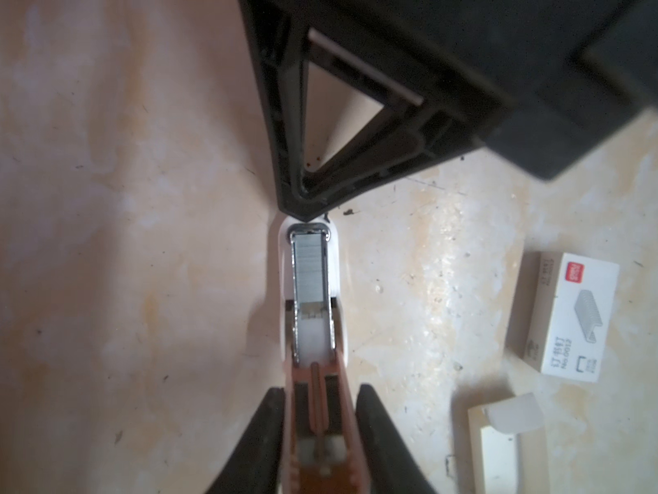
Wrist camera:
What's the camera's distance to the stapler at <310, 342>? Give it in inches.
About 4.4 inches.
From the camera's point of view, is the staples at <308, 269> more than 6 inches away?
No.
Which of the two, point <274, 300> or point <392, 143>, is further from the camera?
The farther one is point <274, 300>.
What distance separates the bench at <90, 213> from the camera? Give it in inches.
It's about 4.8 inches away.
